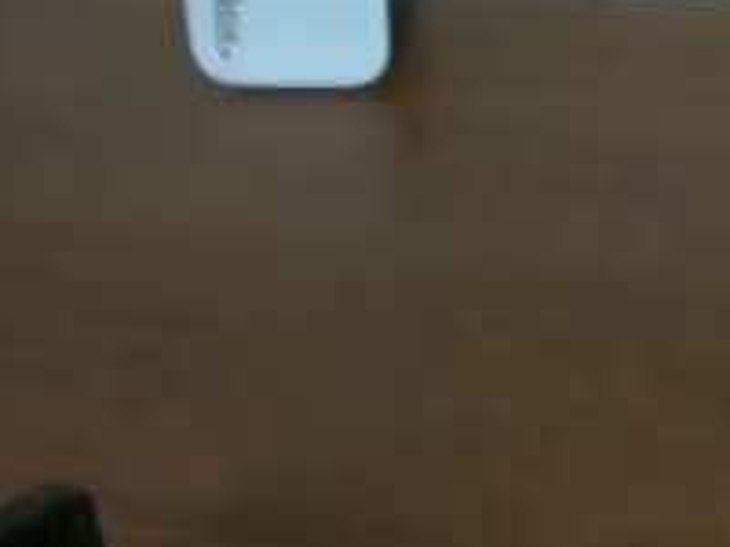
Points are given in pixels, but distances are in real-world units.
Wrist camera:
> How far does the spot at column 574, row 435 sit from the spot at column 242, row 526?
about 9.4cm
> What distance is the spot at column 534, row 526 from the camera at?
about 33.0cm
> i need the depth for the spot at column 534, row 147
about 49.6cm
